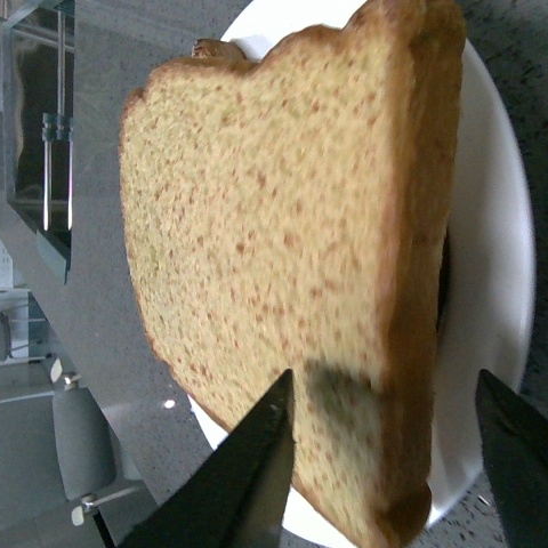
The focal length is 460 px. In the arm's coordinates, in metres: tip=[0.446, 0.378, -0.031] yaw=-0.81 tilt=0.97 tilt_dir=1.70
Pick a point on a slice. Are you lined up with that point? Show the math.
Slice: at (288, 177)
Where the gripper would land, going straight down: (374, 381)
Gap right in the image ≈ -0.017 m
Gap up in the image ≈ 0.046 m
Image right, in the arm's axes = (cos(yaw), sin(yaw)) = (cos(-0.81), sin(-0.81)) = (0.689, -0.724)
Image up, in the arm's axes = (-sin(yaw), cos(yaw)) = (0.724, 0.689)
Move = gap right * image right + gap up * image up = -0.017 * (0.689, -0.724) + 0.046 * (0.724, 0.689) = (0.022, 0.044) m
Goal = tip + move = (0.446, 0.378) + (0.022, 0.044) = (0.468, 0.422) m
Length of the move = sqrt(0.022^2 + 0.044^2) = 0.049 m
Lined up (within 0.02 m)? 0.049 >= 0.02, so no
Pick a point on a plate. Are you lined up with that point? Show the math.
Plate: at (489, 308)
Where the gripper would land, going straight down: (374, 381)
Gap right in the image ≈ 0.014 m
Gap up in the image ≈ 0.016 m
Image right, in the arm's axes = (cos(yaw), sin(yaw)) = (cos(-0.81), sin(-0.81)) = (0.689, -0.724)
Image up, in the arm's axes = (-sin(yaw), cos(yaw)) = (0.724, 0.689)
Move = gap right * image right + gap up * image up = 0.014 * (0.689, -0.724) + 0.016 * (0.724, 0.689) = (0.021, 0.001) m
Goal = tip + move = (0.446, 0.378) + (0.021, 0.001) = (0.467, 0.379) m
Length of the move = sqrt(0.021^2 + 0.001^2) = 0.021 m
Lined up (within 0.02 m)? 0.021 >= 0.02, so no
